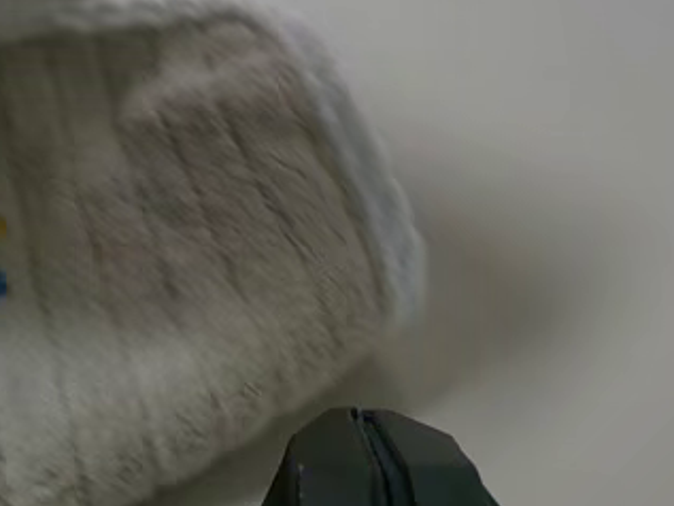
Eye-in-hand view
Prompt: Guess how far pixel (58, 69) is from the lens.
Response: 0.148 m

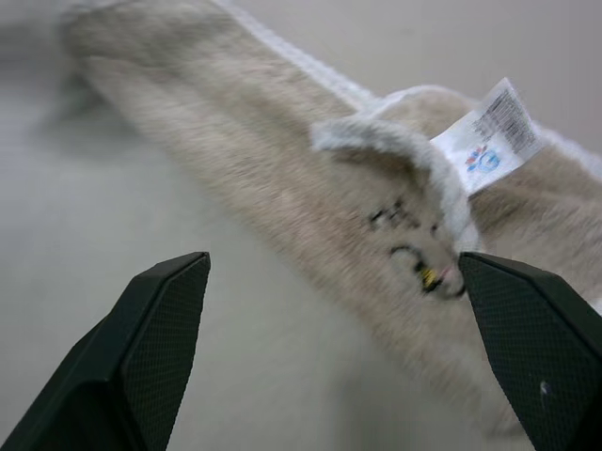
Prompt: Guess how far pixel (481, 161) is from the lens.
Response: 0.167 m

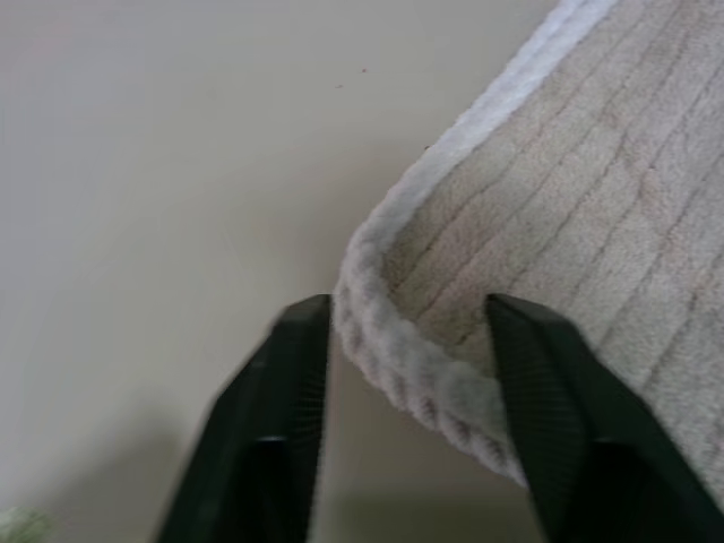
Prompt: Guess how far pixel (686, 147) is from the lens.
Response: 0.117 m

